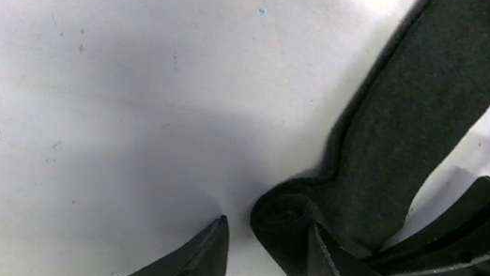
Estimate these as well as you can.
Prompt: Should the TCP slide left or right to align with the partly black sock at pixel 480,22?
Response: right

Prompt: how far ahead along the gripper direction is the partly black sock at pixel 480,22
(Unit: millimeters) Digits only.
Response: 79

